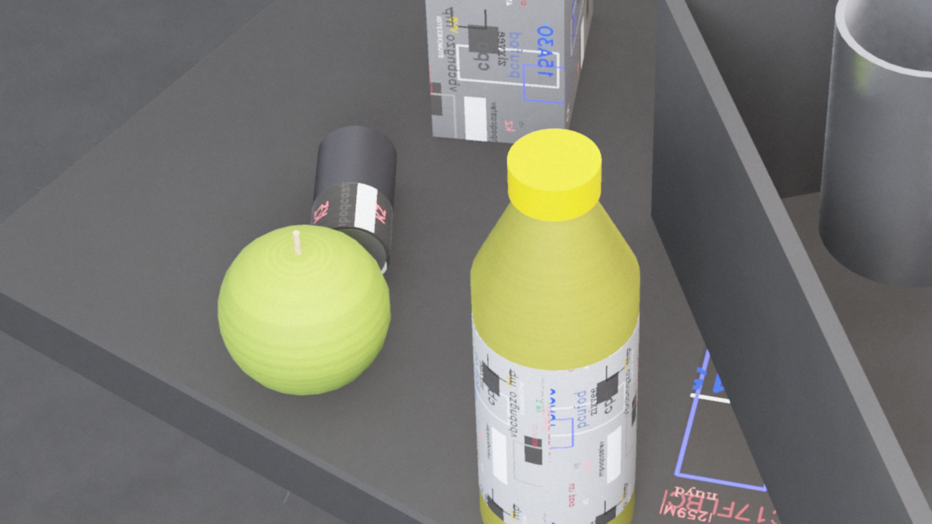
Of the battery seen at (357,188) and the bottle seen at (555,345), nearest the camera position is the bottle.
The point at (808,233) lies at roughly 100 centimeters from the camera.
The range from the camera to the point at (555,51) is 101 centimeters.
The image puts the point at (255,372) at a depth of 92 centimeters.
distance from the battery seen at (357,188) to the bottle seen at (555,345) is roughly 20 centimeters
The depth of the point at (874,185) is 86 centimeters.
